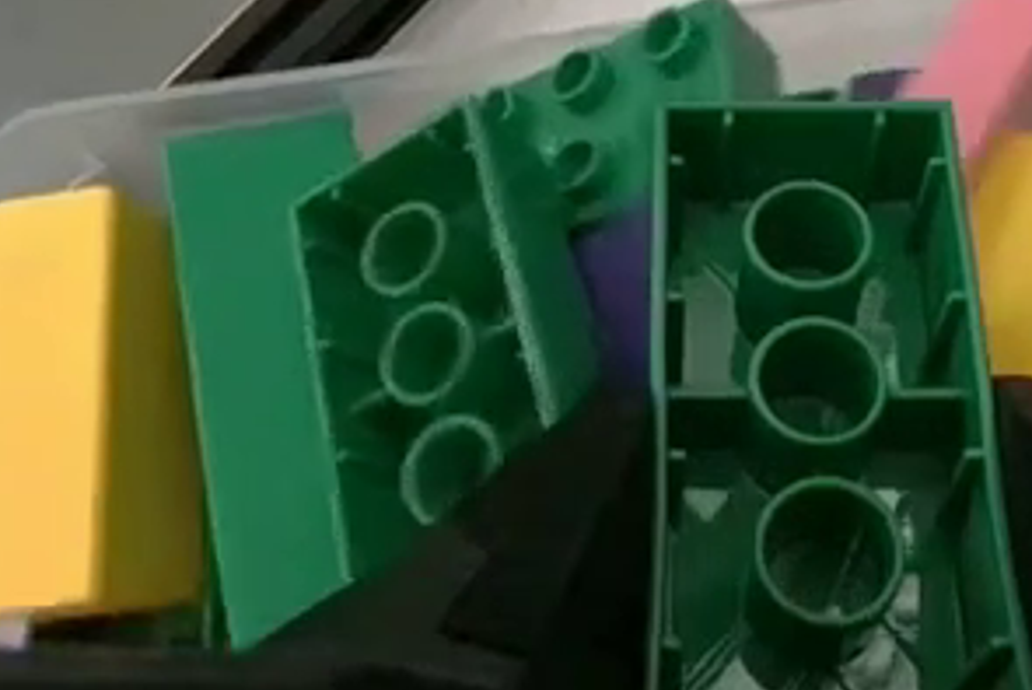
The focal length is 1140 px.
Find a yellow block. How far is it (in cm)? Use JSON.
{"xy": [54, 527], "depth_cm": 15.4}
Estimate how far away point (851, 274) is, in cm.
10.7
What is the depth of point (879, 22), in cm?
24.1
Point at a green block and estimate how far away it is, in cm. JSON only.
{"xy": [837, 642], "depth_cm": 9.2}
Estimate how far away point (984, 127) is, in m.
0.15
